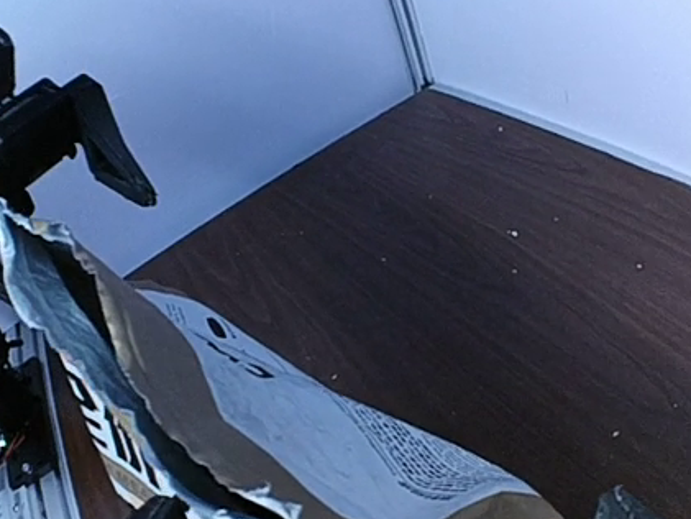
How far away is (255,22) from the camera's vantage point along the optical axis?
0.740 meters

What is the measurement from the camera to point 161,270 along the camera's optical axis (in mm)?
726

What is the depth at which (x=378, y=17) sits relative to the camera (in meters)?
0.842

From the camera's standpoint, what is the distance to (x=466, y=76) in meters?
0.826

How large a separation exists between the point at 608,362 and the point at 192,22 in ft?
2.134

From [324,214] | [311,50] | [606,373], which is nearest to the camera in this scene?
[606,373]

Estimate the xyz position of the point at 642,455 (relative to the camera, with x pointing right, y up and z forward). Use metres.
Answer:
(0.216, -0.147, 0.352)

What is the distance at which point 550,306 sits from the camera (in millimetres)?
482

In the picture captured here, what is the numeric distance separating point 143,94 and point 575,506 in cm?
68.9

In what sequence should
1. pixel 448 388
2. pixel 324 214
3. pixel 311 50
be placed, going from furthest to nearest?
pixel 311 50
pixel 324 214
pixel 448 388

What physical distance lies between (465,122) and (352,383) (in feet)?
1.418

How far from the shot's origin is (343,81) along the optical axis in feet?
2.822

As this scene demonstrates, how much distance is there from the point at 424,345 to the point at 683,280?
0.251 meters

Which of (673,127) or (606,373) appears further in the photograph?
(673,127)

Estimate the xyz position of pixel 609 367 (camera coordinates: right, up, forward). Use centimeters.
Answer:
(21.5, -9.0, 41.6)

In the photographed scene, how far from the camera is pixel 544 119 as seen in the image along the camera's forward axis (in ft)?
2.392

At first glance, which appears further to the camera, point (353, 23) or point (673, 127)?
point (353, 23)

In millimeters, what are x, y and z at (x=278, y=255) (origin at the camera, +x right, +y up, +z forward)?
(-81, 5, 668)

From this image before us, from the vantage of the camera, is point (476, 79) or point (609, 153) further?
point (476, 79)

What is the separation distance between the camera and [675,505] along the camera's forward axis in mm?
315

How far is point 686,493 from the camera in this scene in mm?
317

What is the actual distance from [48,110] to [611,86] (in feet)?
1.908

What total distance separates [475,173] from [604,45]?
22.3cm
